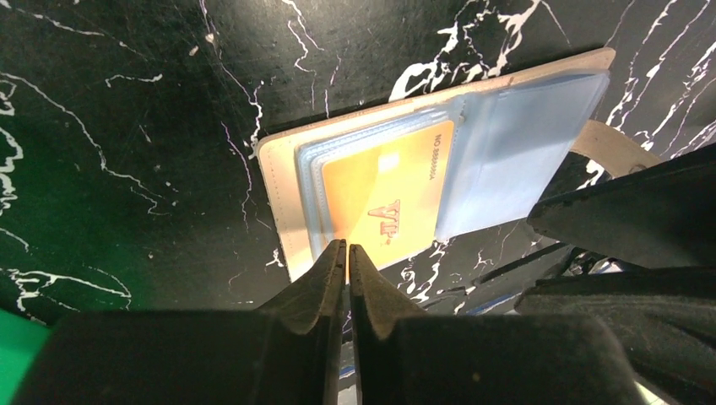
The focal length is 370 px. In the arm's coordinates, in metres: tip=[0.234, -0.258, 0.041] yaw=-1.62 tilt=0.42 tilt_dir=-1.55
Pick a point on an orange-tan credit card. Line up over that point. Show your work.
Orange-tan credit card: pixel (383, 181)
Spot straight below the gripper: (332, 223)
Error right in the picture ≈ 0.023 m
Error up in the picture ≈ 0.017 m
Picture right, in the arm's axes = (cos(yaw), sin(yaw)) = (cos(-1.62), sin(-1.62)) = (-0.049, -0.999)
Picture up, in the arm's axes = (-sin(yaw), cos(yaw)) = (0.999, -0.049)
Move = error right × picture right + error up × picture up = 0.023 × (-0.049, -0.999) + 0.017 × (0.999, -0.049) = (0.016, -0.024) m
New position = tip + move = (0.234, -0.258) + (0.016, -0.024) = (0.250, -0.282) m
Length of the move = √(0.016² + (-0.024)²) = 0.029 m
Lined up before the move (within 0.02 m)? 0.029 ≥ 0.02, so no
